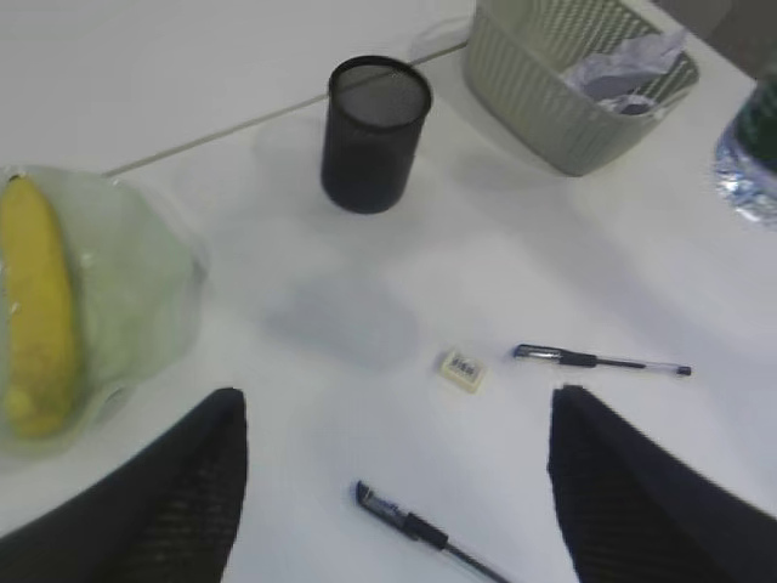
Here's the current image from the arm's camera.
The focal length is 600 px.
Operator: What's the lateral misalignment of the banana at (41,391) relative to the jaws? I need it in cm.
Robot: 19.8 centimetres to the left
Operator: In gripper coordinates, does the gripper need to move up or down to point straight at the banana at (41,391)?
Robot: down
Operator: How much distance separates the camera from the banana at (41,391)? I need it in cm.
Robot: 33.6 centimetres
